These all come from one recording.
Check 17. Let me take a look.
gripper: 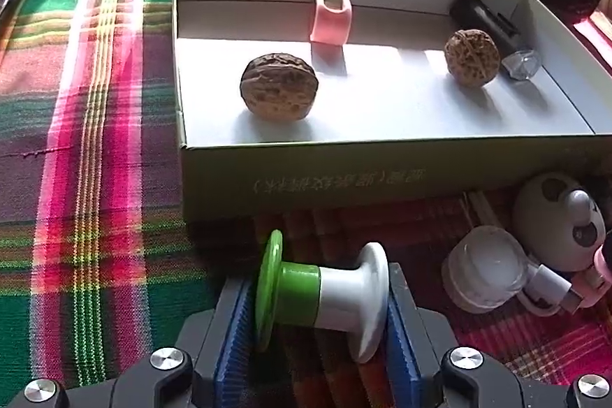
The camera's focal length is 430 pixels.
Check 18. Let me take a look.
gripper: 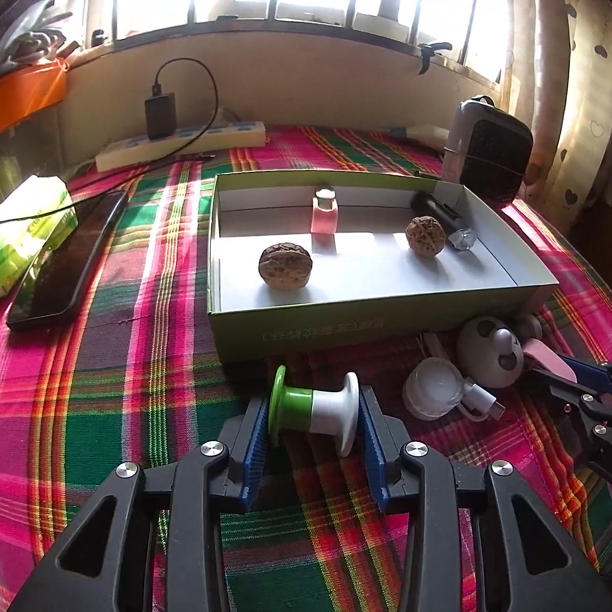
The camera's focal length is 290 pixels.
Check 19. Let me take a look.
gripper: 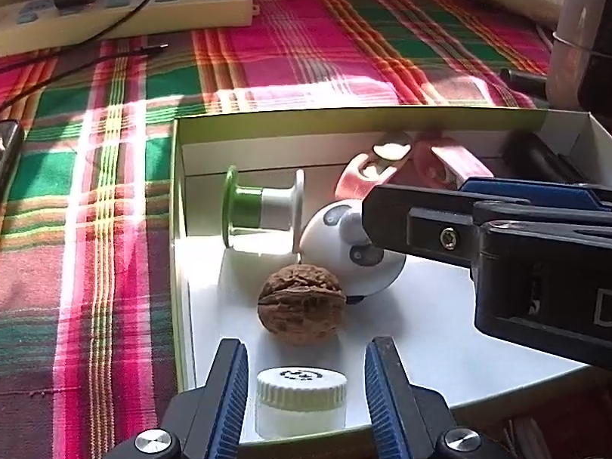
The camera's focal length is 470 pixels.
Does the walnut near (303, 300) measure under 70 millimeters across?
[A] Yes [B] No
[A]
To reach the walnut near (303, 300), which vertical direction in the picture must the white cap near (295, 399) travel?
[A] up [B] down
[A]
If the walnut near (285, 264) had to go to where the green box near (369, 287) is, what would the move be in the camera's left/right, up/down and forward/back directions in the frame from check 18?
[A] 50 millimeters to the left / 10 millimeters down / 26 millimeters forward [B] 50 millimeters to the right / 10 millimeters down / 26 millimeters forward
[B]
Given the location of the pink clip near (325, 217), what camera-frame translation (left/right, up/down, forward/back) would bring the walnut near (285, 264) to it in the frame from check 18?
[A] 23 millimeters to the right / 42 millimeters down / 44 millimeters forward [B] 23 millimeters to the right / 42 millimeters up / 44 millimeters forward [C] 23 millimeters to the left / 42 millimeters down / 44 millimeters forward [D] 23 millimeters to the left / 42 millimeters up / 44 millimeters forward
[B]
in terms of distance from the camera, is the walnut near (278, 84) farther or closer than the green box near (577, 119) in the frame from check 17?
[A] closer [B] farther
[A]
